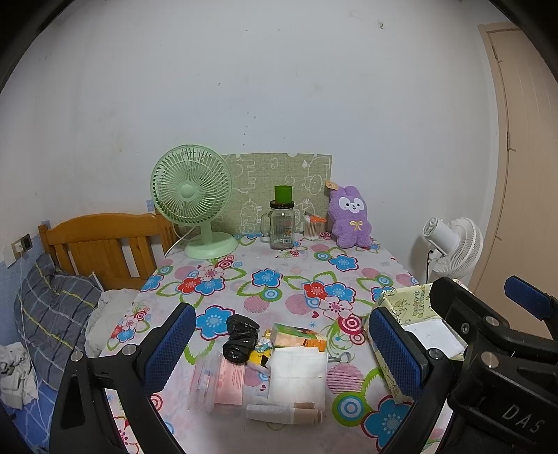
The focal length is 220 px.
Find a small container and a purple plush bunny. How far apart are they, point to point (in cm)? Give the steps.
Small container: pixel (279, 232), depth ≈ 63.6 cm
Purple plush bunny: pixel (347, 210), depth ≈ 66.3 cm
Gap across the image ≈ 23.0 cm
Depth gap = 66.3 - 63.6 = 2.7 cm
Total distance = √(gap across the image² + depth gap²) = √(23.0² + 2.7²) = 23.2 cm
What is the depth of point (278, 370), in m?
0.236
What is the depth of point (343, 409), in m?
0.216
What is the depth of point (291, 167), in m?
0.697
